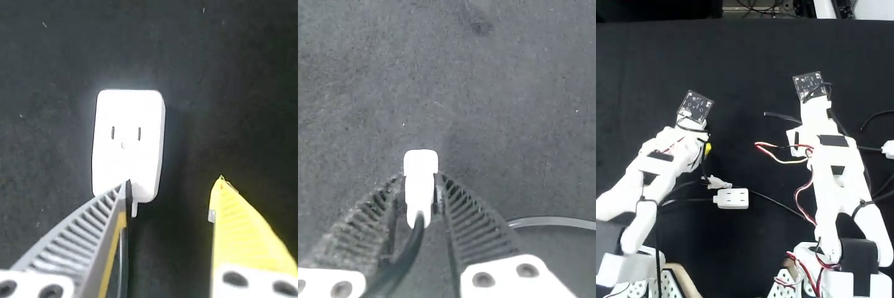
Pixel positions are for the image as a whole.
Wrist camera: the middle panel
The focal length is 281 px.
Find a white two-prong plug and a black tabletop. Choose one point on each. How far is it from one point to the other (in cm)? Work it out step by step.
White two-prong plug: at (420, 177), depth ≈ 12.2 cm
Black tabletop: at (336, 75), depth ≈ 16.3 cm
Difference in the image plane ≈ 7.4 cm
Depth difference = 16.3 − 12.2 = 4.1 cm
Distance = √(difference in the image plane² + depth difference²) = √(7.4² + 4.1²) = 8.5 cm
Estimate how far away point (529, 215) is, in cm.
17.0
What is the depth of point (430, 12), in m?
0.17
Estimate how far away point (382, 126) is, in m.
0.16
